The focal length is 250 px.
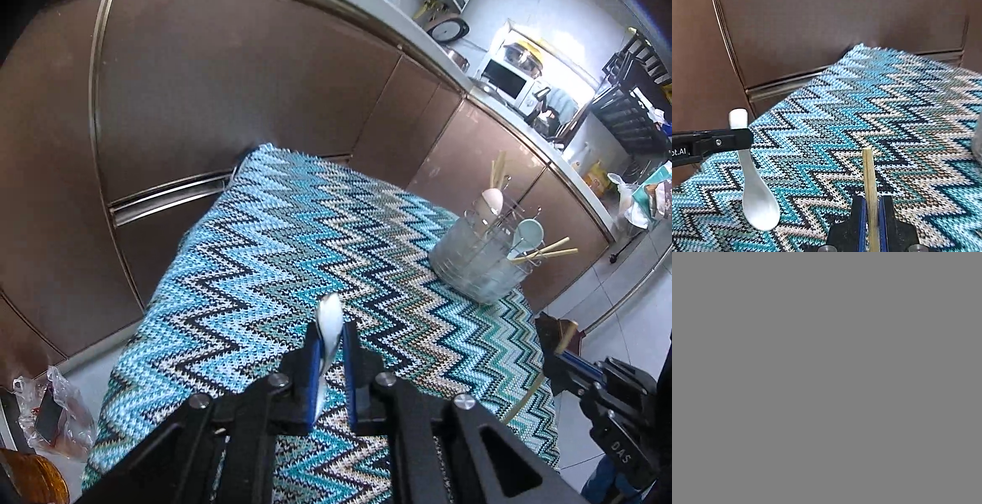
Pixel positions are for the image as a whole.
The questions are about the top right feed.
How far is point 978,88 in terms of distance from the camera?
36.1cm

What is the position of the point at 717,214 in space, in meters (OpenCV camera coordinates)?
(-0.144, 0.107, 0.276)

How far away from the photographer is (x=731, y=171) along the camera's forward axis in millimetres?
326

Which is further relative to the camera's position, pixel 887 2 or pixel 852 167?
pixel 887 2

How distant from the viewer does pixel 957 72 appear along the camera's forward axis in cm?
40.2

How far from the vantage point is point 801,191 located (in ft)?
0.930

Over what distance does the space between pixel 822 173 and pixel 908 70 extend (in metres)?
0.265

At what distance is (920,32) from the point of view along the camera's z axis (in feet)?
1.725

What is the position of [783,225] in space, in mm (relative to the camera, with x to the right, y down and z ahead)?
(-51, 108, 254)

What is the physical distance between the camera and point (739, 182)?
12.08 inches

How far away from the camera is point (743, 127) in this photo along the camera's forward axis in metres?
0.214

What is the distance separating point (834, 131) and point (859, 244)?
0.887ft

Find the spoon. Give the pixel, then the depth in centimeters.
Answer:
(756, 187), 24.4 centimeters

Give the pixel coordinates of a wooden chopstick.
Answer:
(874, 227)

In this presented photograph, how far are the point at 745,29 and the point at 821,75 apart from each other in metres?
0.191

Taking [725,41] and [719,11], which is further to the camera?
[725,41]

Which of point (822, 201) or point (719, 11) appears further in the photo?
point (719, 11)

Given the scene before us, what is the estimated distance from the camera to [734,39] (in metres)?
0.472

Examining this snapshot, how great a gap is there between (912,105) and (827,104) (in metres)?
0.134
